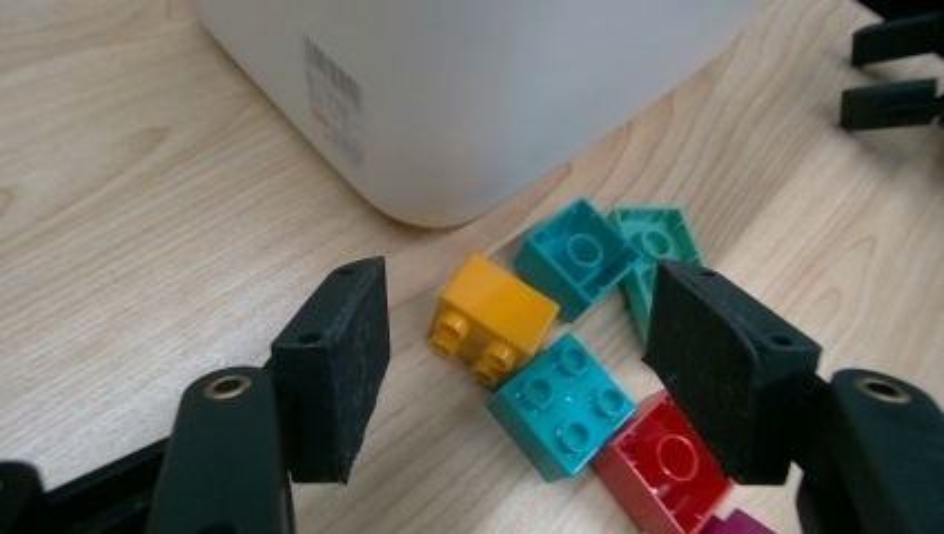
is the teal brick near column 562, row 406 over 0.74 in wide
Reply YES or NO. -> YES
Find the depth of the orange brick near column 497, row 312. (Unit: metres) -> 0.139 m
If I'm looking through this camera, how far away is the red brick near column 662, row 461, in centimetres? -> 14.6 cm
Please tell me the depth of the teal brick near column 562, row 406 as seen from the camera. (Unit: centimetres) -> 14.4 cm
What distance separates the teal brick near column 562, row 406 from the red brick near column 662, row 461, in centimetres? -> 3.6 cm
